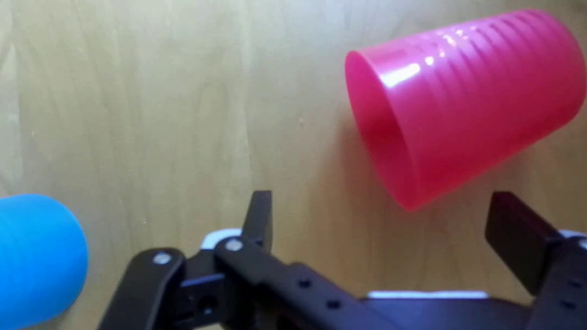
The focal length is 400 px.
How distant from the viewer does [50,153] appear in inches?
9.55

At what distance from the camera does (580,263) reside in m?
0.101

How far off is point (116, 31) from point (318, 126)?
133 millimetres

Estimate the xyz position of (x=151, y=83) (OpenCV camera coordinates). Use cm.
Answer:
(-8.3, -4.8, 23.6)

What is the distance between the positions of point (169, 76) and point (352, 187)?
12.4cm

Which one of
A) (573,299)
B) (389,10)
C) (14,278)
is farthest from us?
(389,10)

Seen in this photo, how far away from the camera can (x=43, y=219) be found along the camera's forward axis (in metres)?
0.221

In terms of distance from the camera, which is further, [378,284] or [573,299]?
[378,284]

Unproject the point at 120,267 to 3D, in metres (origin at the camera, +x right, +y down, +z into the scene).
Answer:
(-0.101, 0.060, 0.236)

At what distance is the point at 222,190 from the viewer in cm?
22.9

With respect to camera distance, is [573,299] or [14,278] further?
[14,278]

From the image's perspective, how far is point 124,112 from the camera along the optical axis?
0.238 m

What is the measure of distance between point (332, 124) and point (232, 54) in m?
0.071

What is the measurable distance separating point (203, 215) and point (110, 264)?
0.208ft

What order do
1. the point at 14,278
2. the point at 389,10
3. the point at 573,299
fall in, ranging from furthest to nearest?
1. the point at 389,10
2. the point at 14,278
3. the point at 573,299

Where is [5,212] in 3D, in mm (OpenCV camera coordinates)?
(-148, 24, 209)

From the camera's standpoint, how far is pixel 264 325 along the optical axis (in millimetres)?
98

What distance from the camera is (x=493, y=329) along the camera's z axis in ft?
0.279

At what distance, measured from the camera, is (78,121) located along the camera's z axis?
24.1 centimetres

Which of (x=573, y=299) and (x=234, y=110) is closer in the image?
(x=573, y=299)

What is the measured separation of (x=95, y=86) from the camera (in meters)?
0.240

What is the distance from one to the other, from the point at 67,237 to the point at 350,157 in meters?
0.165
